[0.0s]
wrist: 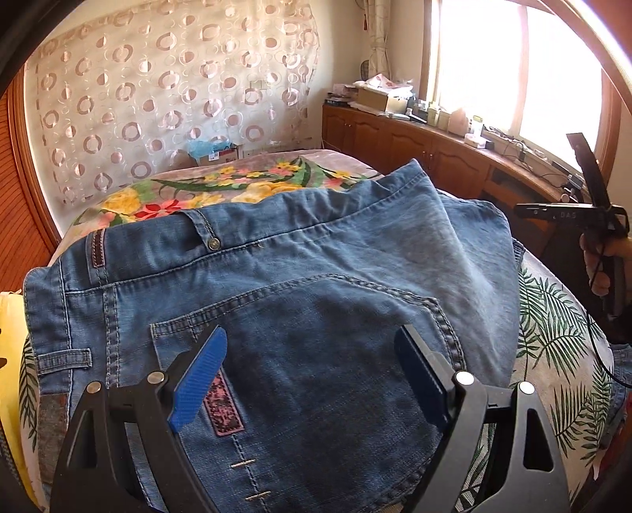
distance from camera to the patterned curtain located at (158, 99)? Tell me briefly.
About 110.7 cm from the camera.
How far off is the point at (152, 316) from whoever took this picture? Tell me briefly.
Depth: 13.0 cm.
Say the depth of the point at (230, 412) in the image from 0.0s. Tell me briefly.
9.9 cm from the camera.
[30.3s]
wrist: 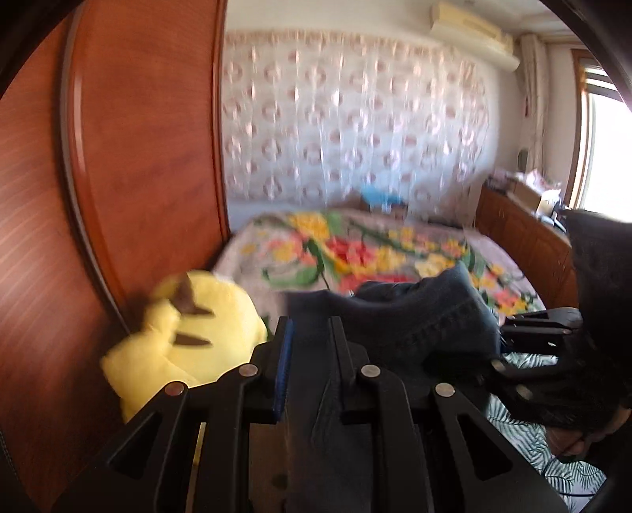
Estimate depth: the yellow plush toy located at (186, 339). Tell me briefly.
Looks like 34.9 cm.
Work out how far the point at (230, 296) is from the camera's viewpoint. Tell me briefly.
That's 43.1 cm.
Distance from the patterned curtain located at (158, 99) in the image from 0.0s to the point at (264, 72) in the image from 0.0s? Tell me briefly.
Roughly 77.4 cm in a straight line.
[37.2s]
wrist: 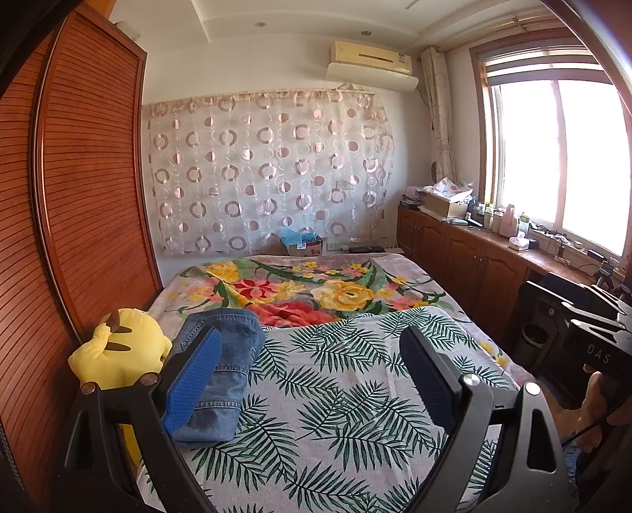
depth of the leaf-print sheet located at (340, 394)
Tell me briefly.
Close to 35.8 cm.
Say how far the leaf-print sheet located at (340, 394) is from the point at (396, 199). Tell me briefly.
215.1 cm or so.
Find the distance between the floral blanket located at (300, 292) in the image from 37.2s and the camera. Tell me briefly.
It's roughly 118.8 cm from the lens.
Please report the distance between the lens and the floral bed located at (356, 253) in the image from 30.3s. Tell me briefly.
Close to 101.9 cm.
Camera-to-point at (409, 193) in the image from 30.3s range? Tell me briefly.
178.3 cm from the camera.
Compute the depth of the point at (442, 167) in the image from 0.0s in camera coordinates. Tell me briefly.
It's roughly 113.3 cm from the lens.
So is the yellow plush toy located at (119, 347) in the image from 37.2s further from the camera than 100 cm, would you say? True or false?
false
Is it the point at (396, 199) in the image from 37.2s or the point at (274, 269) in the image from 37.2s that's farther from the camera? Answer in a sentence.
It would be the point at (396, 199) in the image from 37.2s.
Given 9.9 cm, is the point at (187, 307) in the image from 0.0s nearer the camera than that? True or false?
false
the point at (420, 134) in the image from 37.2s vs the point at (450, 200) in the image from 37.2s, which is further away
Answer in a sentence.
The point at (420, 134) in the image from 37.2s is further away.
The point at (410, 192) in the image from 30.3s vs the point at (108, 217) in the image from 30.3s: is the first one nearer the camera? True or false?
false
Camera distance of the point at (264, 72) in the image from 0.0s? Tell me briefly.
It's 134.4 cm away.
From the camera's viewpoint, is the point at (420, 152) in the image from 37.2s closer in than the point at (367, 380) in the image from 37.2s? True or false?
false
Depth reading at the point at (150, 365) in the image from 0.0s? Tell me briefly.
It's roughly 10.7 cm from the lens.
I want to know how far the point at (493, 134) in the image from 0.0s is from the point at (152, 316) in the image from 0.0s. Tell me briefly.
Estimated: 170.7 cm.
